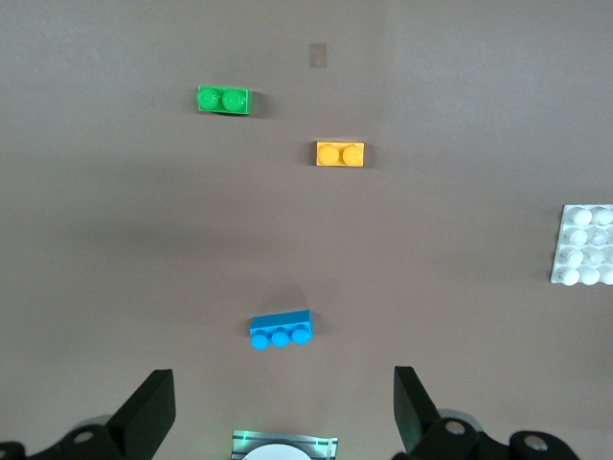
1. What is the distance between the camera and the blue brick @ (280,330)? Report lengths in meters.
0.576 m.
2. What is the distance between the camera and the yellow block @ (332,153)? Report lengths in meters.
0.486 m.
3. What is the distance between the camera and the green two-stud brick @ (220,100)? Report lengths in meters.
0.469 m.
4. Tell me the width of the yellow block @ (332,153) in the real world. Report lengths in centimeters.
3.2 cm.
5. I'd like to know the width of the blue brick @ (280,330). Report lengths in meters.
0.053 m.
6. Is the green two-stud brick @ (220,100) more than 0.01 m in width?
Yes.
